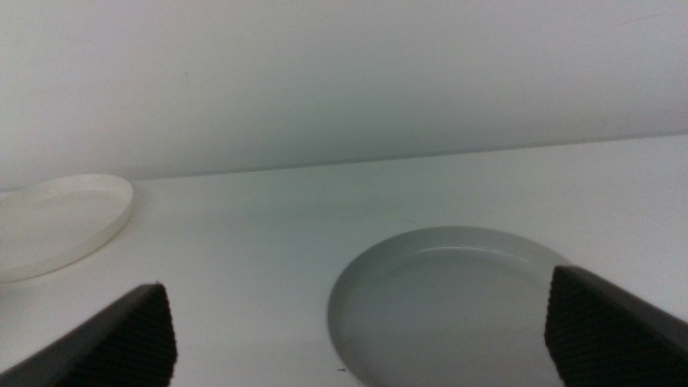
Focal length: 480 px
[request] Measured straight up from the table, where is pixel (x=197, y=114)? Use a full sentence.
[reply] Relative to the table, the height of pixel (x=197, y=114) is 65mm.
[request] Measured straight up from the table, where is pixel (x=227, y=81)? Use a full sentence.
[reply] Pixel (x=227, y=81) is 104mm above the table.
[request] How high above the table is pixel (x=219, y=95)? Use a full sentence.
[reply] Measured up from the table, pixel (x=219, y=95) is at 87mm.
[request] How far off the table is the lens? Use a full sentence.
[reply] The camera is 249mm above the table.
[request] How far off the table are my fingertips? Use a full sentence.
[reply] The tool tip's height over the table is 165mm.
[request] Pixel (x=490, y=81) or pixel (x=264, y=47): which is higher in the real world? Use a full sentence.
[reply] Of pixel (x=490, y=81) and pixel (x=264, y=47), pixel (x=264, y=47) is higher.
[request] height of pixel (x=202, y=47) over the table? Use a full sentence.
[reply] Measured up from the table, pixel (x=202, y=47) is at 148mm.
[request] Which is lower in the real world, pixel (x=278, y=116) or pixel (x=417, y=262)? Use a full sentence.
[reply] Of pixel (x=278, y=116) and pixel (x=417, y=262), pixel (x=417, y=262) is lower.
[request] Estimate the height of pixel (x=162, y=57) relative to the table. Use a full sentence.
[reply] Relative to the table, the height of pixel (x=162, y=57) is 140mm.
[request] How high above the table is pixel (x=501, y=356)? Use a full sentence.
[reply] Relative to the table, the height of pixel (x=501, y=356) is 0mm.
